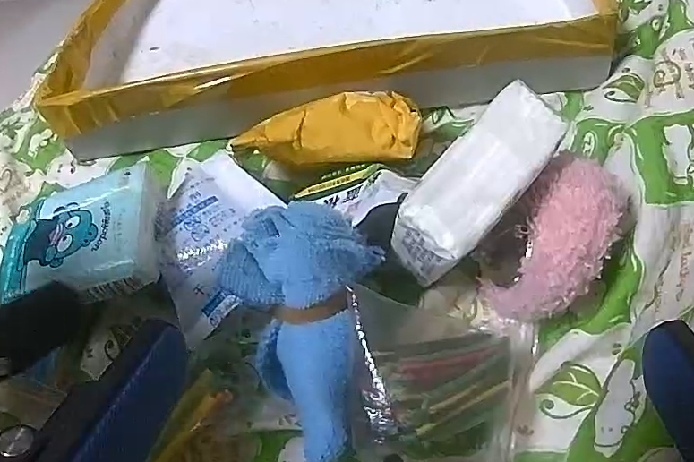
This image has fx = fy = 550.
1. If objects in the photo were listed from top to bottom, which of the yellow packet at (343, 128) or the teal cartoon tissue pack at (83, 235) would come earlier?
The yellow packet
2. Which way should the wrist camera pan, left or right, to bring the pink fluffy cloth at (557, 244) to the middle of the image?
Right
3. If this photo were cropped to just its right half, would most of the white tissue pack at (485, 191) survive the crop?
Yes
